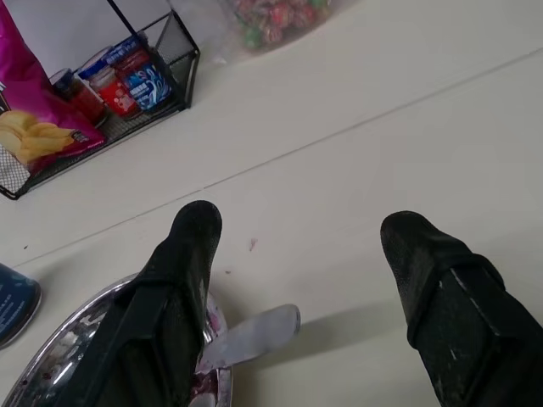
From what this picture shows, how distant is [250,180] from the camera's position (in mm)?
254

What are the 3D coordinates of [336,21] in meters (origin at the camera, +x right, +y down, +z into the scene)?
(0.079, -0.207, 0.377)

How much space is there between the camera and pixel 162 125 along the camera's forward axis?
40.7 centimetres

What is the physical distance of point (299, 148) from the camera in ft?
0.830

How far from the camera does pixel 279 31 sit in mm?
387

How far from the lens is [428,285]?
7.3 centimetres

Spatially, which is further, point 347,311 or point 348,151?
point 348,151

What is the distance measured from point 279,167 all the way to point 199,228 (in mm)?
164

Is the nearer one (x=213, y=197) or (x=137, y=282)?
(x=137, y=282)

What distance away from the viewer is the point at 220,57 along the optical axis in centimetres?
45.5

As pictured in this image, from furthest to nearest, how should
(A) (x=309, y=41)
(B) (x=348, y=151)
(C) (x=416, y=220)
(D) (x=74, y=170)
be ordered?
1. (D) (x=74, y=170)
2. (A) (x=309, y=41)
3. (B) (x=348, y=151)
4. (C) (x=416, y=220)

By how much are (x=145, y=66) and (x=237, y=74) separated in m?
0.107

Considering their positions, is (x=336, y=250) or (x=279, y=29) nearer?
(x=336, y=250)

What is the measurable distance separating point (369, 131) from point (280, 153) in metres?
0.068

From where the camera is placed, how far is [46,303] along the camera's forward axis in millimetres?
268

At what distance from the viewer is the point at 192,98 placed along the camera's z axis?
1.378 ft

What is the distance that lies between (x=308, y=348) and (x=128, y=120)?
421mm

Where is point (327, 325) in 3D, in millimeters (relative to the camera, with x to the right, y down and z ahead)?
(27, 55, 150)

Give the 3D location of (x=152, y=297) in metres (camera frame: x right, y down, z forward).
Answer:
(-0.023, 0.019, 0.065)

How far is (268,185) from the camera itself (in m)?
0.240

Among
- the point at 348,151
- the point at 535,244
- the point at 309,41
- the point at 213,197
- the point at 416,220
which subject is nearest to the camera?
the point at 416,220

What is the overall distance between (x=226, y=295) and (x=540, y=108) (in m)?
0.199

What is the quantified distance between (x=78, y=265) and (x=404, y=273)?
0.925 ft
